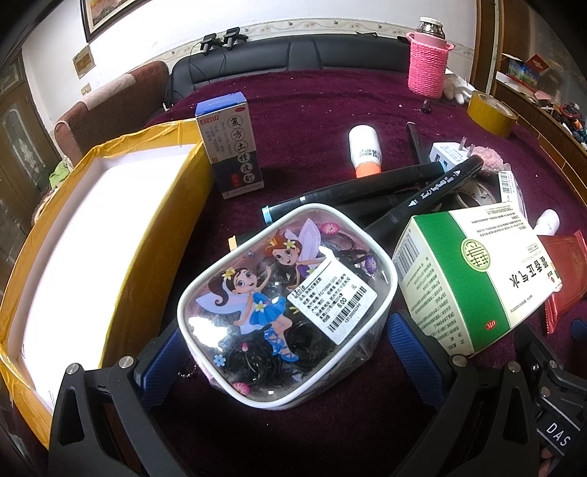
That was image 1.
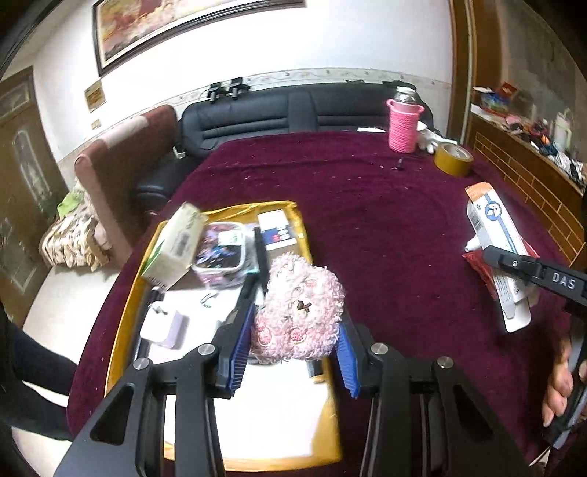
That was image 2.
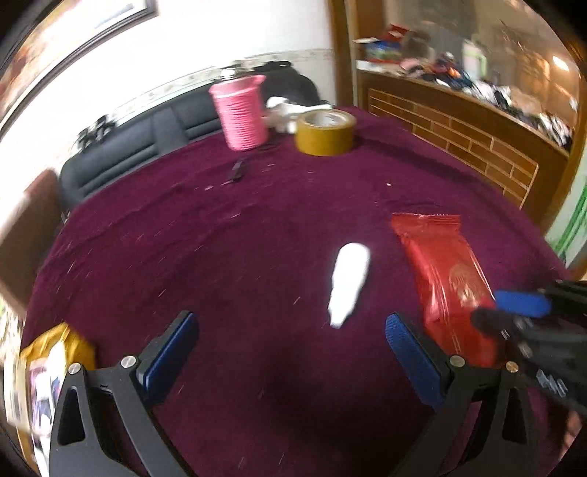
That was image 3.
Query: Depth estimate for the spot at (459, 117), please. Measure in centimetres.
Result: 58.5 cm
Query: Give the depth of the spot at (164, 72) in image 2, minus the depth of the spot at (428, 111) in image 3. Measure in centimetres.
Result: 46.5 cm
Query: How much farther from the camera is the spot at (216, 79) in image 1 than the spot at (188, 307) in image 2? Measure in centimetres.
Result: 79.4 cm
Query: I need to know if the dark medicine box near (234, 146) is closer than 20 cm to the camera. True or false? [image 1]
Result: True
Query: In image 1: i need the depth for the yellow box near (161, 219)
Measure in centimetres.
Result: 11.8 cm
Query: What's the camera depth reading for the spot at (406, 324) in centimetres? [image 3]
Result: 8.4 cm
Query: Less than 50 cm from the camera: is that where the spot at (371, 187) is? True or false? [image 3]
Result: True
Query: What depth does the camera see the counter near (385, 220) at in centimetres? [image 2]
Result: 33.7 cm
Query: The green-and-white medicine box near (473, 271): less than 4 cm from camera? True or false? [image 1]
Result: False
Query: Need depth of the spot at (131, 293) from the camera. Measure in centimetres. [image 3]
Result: 20.1 cm
